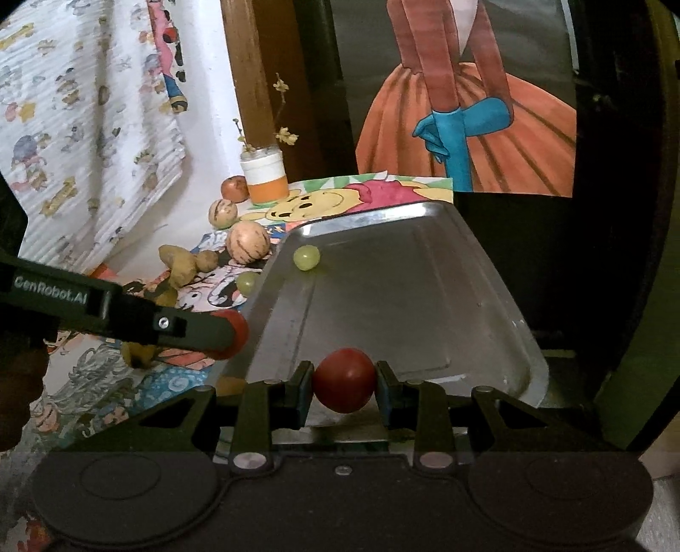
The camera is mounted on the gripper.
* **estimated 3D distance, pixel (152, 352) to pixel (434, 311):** 23.5 cm
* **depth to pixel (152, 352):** 23.6 cm
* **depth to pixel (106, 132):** 35.7 cm
